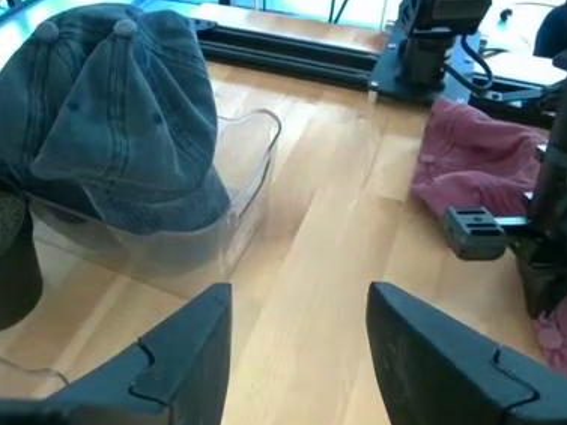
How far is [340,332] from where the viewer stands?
1.403 feet

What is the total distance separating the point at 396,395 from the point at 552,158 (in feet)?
1.098

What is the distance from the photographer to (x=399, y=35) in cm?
73.6

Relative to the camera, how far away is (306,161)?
585 mm

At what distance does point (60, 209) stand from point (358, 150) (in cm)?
35.1

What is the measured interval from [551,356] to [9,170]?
18.38 inches

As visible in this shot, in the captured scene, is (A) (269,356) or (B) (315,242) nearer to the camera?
(A) (269,356)

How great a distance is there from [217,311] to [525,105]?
0.641 m

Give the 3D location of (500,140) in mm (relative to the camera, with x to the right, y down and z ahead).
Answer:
(233, -78, 548)

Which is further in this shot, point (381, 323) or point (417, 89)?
point (417, 89)

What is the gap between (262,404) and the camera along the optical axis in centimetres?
38.1

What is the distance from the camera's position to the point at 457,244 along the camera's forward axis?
0.387 metres

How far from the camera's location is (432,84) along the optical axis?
2.152ft

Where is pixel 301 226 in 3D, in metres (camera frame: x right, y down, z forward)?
(0.018, 0.014, 0.512)

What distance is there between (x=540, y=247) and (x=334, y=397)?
0.643 ft

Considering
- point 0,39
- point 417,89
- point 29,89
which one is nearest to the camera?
point 29,89

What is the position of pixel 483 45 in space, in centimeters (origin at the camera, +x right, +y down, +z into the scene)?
(29.4, -24.7, 74.9)

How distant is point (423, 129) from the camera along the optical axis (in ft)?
2.078

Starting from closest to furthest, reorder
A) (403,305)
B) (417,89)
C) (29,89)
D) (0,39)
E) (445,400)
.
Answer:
1. (445,400)
2. (403,305)
3. (29,89)
4. (417,89)
5. (0,39)

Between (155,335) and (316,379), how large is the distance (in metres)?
0.345

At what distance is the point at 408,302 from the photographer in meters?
0.094

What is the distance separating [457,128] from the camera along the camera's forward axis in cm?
56.7
